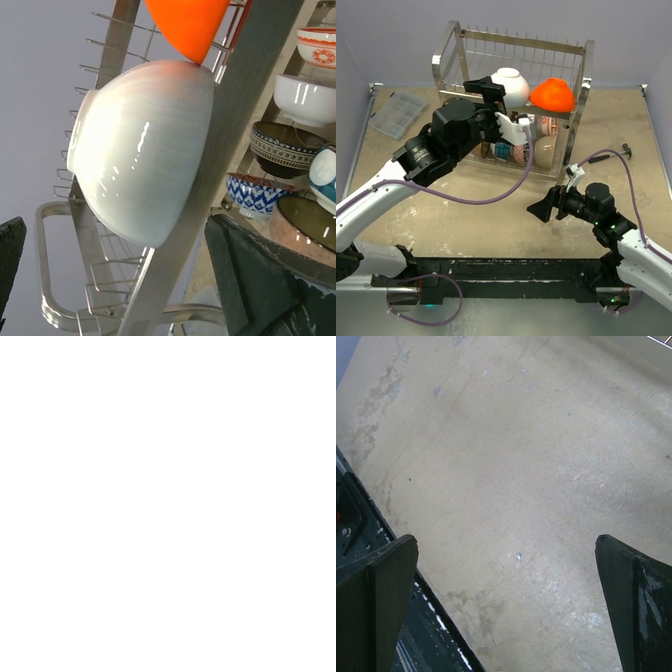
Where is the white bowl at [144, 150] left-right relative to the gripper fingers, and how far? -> right by 1.1 centimeters
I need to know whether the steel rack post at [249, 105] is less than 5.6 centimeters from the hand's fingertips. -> no
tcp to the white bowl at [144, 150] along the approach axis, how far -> 2.4 centimeters
